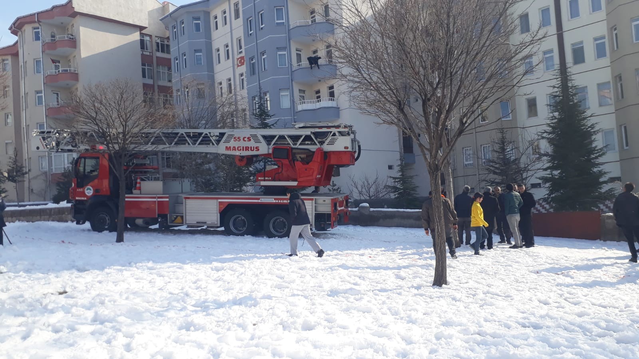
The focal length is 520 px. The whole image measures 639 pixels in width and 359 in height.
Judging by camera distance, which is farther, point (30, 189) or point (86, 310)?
point (30, 189)

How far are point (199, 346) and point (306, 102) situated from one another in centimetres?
2892

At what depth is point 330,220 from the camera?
1645 cm

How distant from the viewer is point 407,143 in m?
37.2

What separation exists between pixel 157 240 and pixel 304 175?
5.10 m

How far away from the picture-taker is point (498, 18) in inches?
362

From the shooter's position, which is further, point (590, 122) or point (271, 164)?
point (590, 122)

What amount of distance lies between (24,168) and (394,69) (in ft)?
148

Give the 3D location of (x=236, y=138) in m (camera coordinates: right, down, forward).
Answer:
(-2.79, -1.38, 17.36)

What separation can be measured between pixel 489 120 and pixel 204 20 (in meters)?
23.3

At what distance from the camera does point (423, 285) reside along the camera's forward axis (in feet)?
29.3

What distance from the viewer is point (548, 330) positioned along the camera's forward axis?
20.6 feet

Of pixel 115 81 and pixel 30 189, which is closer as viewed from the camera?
pixel 115 81

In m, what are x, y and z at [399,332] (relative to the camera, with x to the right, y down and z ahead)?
(0.96, 1.84, 6.18)

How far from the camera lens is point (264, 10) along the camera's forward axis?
35.1m

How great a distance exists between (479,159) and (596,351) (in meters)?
29.2

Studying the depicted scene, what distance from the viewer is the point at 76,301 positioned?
7570 millimetres

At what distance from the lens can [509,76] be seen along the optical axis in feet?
37.2

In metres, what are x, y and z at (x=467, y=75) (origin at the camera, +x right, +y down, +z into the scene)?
(2.46, -1.72, 8.56)

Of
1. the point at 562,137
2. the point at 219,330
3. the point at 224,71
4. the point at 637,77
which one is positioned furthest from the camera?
the point at 224,71

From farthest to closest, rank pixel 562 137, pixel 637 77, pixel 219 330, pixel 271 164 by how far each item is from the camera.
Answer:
1. pixel 637 77
2. pixel 562 137
3. pixel 271 164
4. pixel 219 330

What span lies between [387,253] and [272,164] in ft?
20.5

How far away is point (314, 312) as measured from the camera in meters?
7.05
